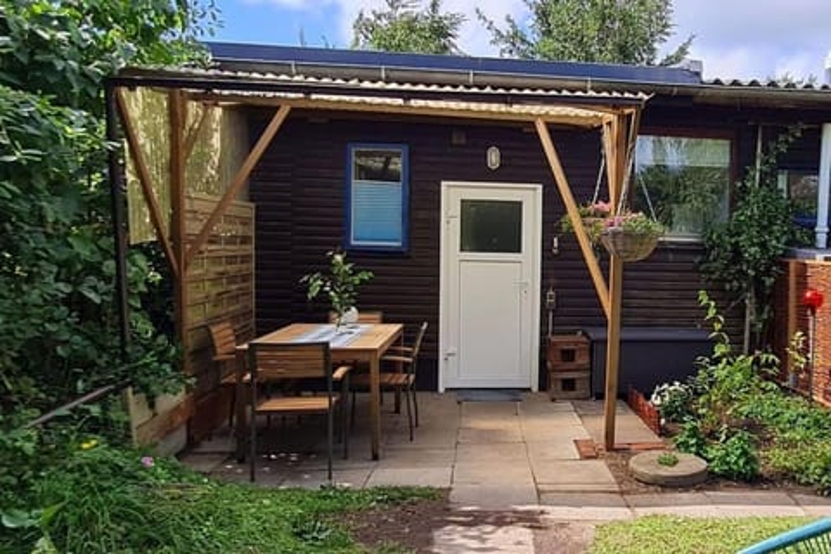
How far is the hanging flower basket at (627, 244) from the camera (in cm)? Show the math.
Opposite edges: (601, 237), (657, 244)
Real size ~ 34.8 cm
Size in pixels = sqrt((657 - 601)**2 + (244 - 237)**2) = 56 px
Focal length ~ 710 px
Depth = focal length * real size / size in pixels = 710 * 34.8 / 56 = 441.2 cm
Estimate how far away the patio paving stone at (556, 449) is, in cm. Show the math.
Opposite edges: (527, 452), (576, 447)
Real size ~ 33.0 cm
Size in pixels = sqrt((576 - 527)**2 + (452 - 447)**2) = 49 px
Depth = focal length * real size / size in pixels = 710 * 33.0 / 49 = 478.2 cm
